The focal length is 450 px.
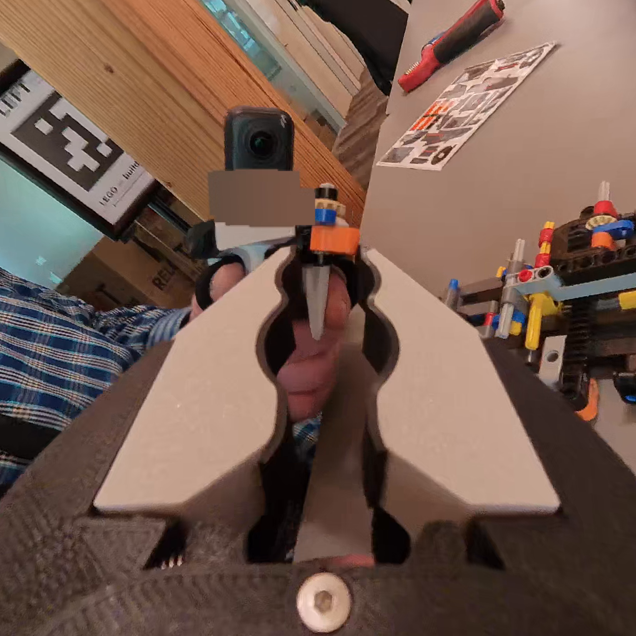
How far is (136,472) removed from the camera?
0.069m

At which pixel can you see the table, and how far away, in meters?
(605,135), 0.265 meters

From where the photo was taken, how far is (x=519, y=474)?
6.8 cm

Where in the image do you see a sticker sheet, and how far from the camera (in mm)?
[466,106], 449 mm

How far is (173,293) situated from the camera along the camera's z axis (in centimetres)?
301.1

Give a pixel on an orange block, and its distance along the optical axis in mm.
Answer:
(334, 239), 140 mm

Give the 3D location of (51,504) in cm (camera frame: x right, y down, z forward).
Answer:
(-3.7, 2.6, 6.6)

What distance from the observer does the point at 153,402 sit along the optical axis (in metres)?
0.080

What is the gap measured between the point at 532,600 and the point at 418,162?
443 millimetres

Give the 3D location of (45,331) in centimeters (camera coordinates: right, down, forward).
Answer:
(-17.7, 0.8, 29.8)

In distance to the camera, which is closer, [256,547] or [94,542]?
[94,542]

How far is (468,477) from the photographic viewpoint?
0.223 feet

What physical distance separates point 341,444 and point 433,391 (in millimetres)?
194

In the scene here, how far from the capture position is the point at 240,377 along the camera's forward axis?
0.279ft

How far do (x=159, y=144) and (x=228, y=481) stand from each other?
0.659m

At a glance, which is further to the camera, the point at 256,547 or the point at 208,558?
the point at 256,547

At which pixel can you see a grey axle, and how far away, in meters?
(318,299), 0.203 meters

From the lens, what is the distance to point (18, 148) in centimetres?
79.0

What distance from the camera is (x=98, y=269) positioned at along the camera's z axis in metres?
2.753

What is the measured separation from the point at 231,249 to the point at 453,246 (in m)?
0.173
